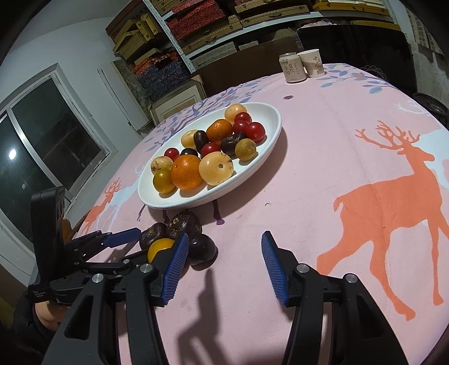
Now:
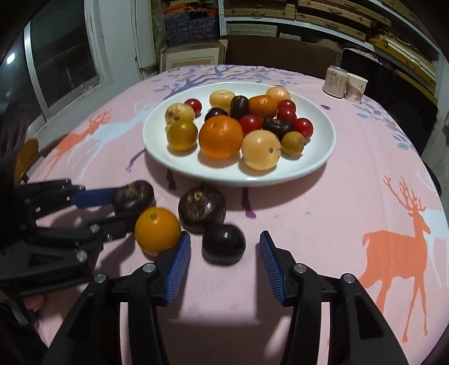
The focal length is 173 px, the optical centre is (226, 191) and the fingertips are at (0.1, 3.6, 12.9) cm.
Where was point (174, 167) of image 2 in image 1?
[164, 206]
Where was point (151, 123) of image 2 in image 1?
[144, 180]
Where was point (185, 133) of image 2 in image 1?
[163, 179]
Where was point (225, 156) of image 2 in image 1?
[193, 185]
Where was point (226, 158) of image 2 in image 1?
[197, 185]
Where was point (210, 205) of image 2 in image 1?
[184, 224]
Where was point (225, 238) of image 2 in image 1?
[195, 245]
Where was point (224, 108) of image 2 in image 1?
[191, 146]
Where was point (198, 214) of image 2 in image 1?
[176, 233]
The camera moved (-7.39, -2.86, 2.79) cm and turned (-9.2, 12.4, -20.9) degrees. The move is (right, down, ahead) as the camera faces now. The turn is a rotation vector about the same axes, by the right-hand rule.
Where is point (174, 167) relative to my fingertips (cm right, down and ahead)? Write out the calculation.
In image 1: (164, 206)
Lens distortion: too large to triangulate
Depth by eye ≈ 14.2 cm
Right of the camera = (x - centre x) * depth / focal length = (174 - 226) * 14.2 / 173 = -4.3 cm
Down from the camera = (y - centre y) * depth / focal length = (167 - 191) * 14.2 / 173 = -2.0 cm
From the fingertips = (right, down, depth) - fingertips = (-4.3, -2.0, 14.2) - (0.1, 3.6, 12.9) = (-4.4, -5.6, 1.3) cm
Would closing now pinch that exact spot? no
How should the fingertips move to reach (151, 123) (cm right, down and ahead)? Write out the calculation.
In image 1: (144, 180)
Lens distortion: large, but it mostly cancels out here
Without the rotation = (144, 180) rotated by (9.2, -12.4, 20.9) degrees = (105, 107)
Shift in x = 105 - 151 = -46 px
Pixels from centre = 105 - 226 = -121 px
Depth = (focal length * move right - pixels from centre * move ahead) / shift = (173 * (-7.39) - (-121) * 2.79) / (-46) = (-1278.47 - (-337.59)) / (-46) = -940.88 / (-46) = 20.5 cm
Right of the camera ≈ -10.1 cm
Down from the camera ≈ -9.2 cm
From the fingertips = (right, down, depth) - fingertips = (-10.1, -9.2, 20.5) - (0.1, 3.6, 12.9) = (-10.2, -12.8, 7.6) cm
Would closing now pinch that exact spot? no
